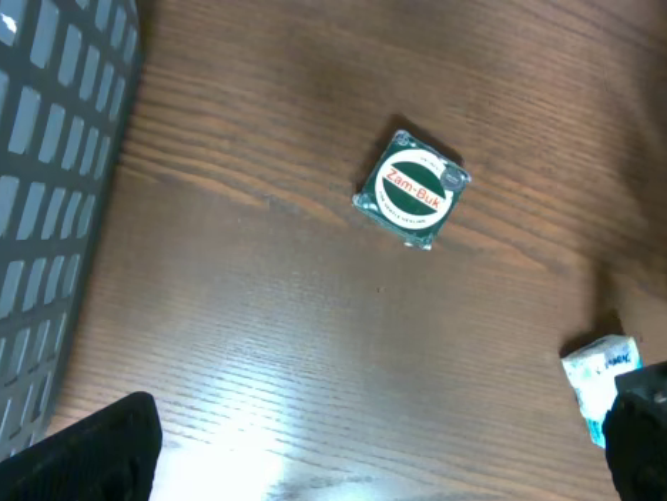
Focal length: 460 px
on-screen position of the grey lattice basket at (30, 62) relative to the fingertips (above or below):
above
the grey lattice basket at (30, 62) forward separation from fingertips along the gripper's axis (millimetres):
122
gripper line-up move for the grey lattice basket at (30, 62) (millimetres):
left: 135, up: 62
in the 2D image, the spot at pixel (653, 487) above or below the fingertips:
below
